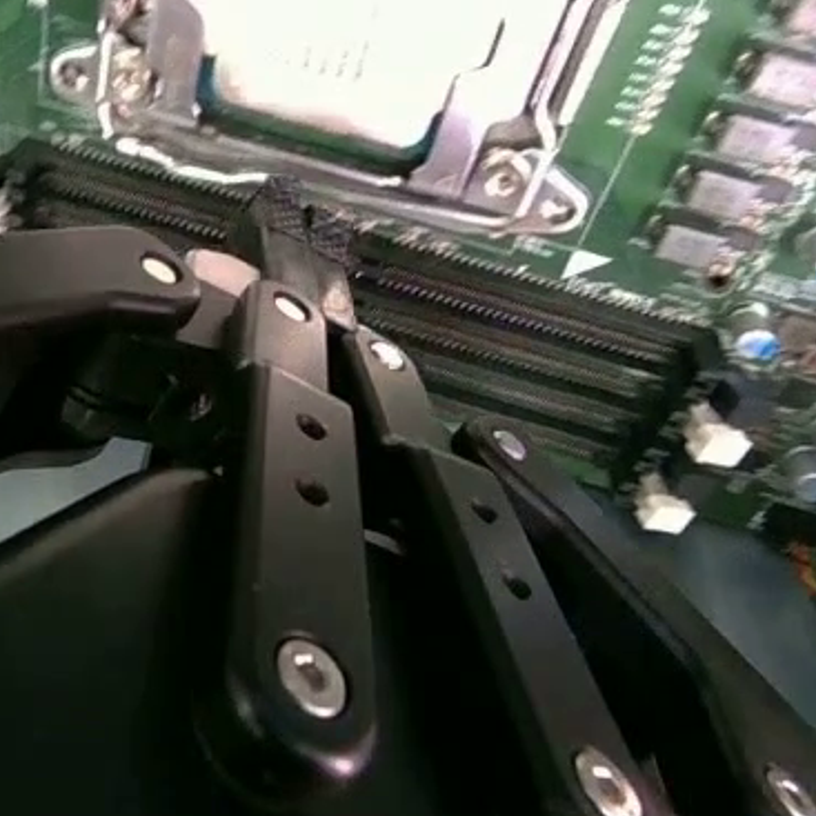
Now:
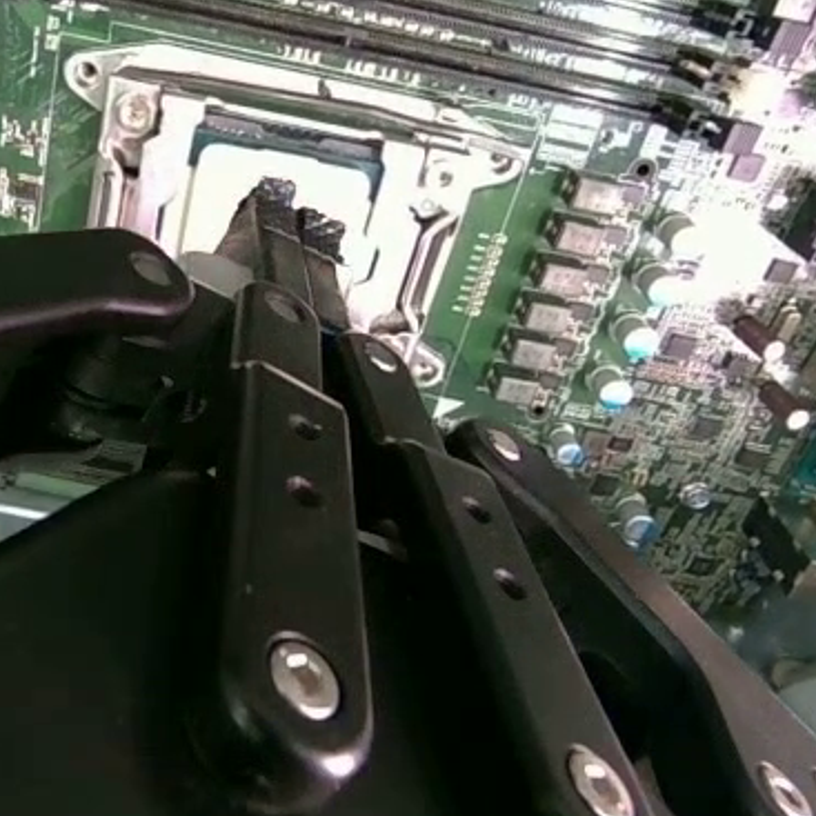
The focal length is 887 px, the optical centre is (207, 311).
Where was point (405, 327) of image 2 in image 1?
[535, 142]
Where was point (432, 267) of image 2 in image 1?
[584, 53]
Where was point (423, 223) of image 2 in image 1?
out of view
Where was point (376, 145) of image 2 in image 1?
out of view
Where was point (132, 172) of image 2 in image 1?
out of view
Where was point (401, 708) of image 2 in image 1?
on the gripper
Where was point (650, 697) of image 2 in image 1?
on the gripper
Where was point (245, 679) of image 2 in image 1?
on the gripper
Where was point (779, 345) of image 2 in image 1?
out of view
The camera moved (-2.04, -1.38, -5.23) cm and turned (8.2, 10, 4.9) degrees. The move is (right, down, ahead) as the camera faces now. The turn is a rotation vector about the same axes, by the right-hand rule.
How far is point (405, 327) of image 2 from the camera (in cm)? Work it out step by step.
In image 1: (535, 142)
Lens distortion: small
Corrected for the turn = (535, 142) rotated by (-8.2, -10, -4.9) degrees = (355, 257)
Parallax in y = 257 - 327 = -70 px
Pixels from centre = 257 - 311 = -54 px
Depth = (focal length · move down - pixels from centre · move ahead) / parallax = (887 · (-1.38) - (-54) · (-5.23)) / (-70) = (-1224.06 - 282.42) / (-70) = -1506.48 / (-70) = 21.5 cm
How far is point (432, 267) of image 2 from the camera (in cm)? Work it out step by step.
In image 1: (584, 53)
Lens distortion: small
Corrected for the turn = (584, 53) rotated by (-8.2, -10, -4.9) degrees = (388, 174)
Parallax in y = 174 - 267 = -93 px
Pixels from centre = 174 - 311 = -137 px
Depth = (focal length · move down - pixels from centre · move ahead) / parallax = (887 · (-1.38) - (-137) · (-5.23)) / (-93) = (-1224.06 - 716.51) / (-93) = -1940.57 / (-93) = 20.9 cm
